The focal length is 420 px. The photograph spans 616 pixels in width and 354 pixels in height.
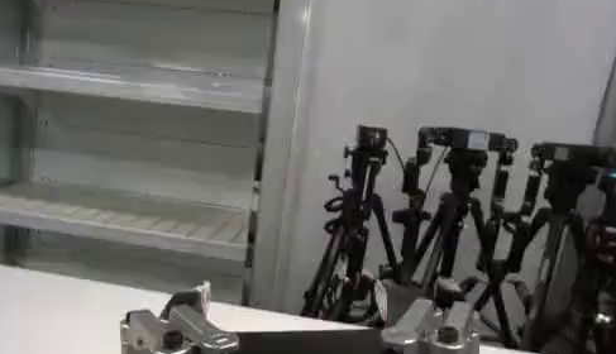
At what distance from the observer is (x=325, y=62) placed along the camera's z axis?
1.503m

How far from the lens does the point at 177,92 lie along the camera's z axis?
1009mm

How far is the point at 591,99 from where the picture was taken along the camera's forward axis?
1.492 metres

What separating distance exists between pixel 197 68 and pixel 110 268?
75.3 cm

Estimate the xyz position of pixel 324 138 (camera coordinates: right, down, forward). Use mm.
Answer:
(55, -134, 1510)

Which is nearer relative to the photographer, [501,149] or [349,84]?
[501,149]

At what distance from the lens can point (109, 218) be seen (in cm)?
111.4

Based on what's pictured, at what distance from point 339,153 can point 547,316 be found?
2.613ft

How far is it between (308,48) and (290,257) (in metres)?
0.742

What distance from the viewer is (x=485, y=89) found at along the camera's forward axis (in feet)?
4.935

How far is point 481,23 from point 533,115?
1.198ft

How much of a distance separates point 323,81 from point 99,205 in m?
0.845

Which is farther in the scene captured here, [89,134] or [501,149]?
[89,134]

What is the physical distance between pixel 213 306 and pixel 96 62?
3.812ft

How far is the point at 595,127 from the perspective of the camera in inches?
59.35

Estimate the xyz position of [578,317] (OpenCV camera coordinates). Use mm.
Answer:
(660, 345, 1026)

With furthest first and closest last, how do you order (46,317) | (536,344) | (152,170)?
(152,170), (536,344), (46,317)

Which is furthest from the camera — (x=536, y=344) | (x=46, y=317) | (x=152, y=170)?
(x=152, y=170)

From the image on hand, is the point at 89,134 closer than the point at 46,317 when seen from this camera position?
No

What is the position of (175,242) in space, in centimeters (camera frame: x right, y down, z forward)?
(-33.0, 16.2, 101.5)

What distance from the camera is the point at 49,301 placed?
50.6cm

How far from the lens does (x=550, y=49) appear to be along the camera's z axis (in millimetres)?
1477

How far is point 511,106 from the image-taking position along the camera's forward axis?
1.508 m
